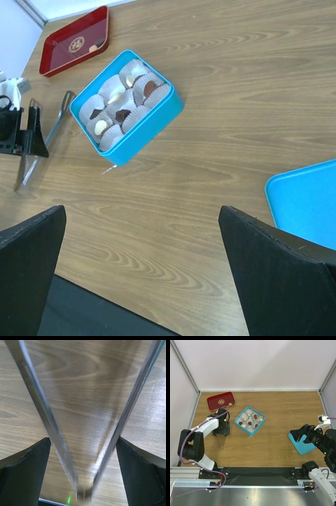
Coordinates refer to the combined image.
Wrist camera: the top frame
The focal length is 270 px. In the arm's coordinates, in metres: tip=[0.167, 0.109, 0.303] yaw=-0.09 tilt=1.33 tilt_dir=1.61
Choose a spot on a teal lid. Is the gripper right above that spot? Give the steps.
Teal lid: at (328, 204)
Going straight down, the gripper lands at: (221, 242)
Offset right in the image ~ 0.145 m
Offset up in the image ~ 0.036 m
Image right, in the arm's axes = (cos(yaw), sin(yaw)) = (cos(-0.09), sin(-0.09)) = (0.996, -0.090)
Image up, in the arm's axes = (-sin(yaw), cos(yaw)) = (0.090, 0.996)
Move = offset right * image right + offset up * image up = 0.145 * (0.996, -0.090) + 0.036 * (0.090, 0.996) = (0.148, 0.023) m
Goal = tip + move = (0.167, 0.109) + (0.148, 0.023) = (0.315, 0.132) m
Distance to move = sqrt(0.148**2 + 0.023**2) = 0.150 m
Lined up (within 0.02 m)? 0.150 >= 0.02, so no
